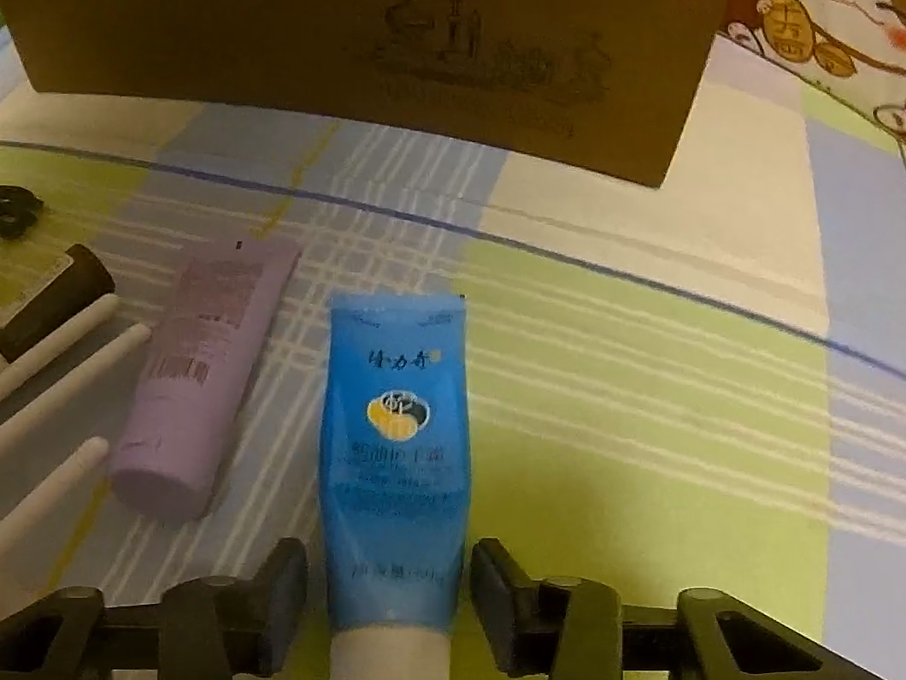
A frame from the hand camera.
If a text caption were centered exactly between the blue tube at (395,460) and the purple tube at (207,357), on which side of the caption would the blue tube at (395,460) be: left or right? Format: JSON -> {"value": "right"}
Suppose the blue tube at (395,460) was accidentally set down in the purple tube at (207,357)'s spot. To return it, should it go left or right in this view? Format: JSON -> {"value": "right"}
